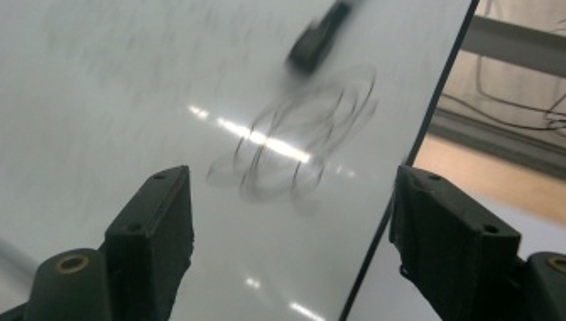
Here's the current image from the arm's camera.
In this image, the depth of the blurred marker at [325, 27] is roughly 209 mm.
In this photo, of point [396, 70] and point [511, 26], the more distant one is point [511, 26].
In this image, the depth of the scribble at [299, 139] is roughly 202 mm.
Seen from the camera, of point [509, 266] and point [272, 43] the further one is point [272, 43].
Seen from the camera, point [382, 181] lies at a depth of 188 mm.
The distance from the camera to point [269, 114] is 208 mm.
Measured from the camera, point [345, 75] is 203 mm away.
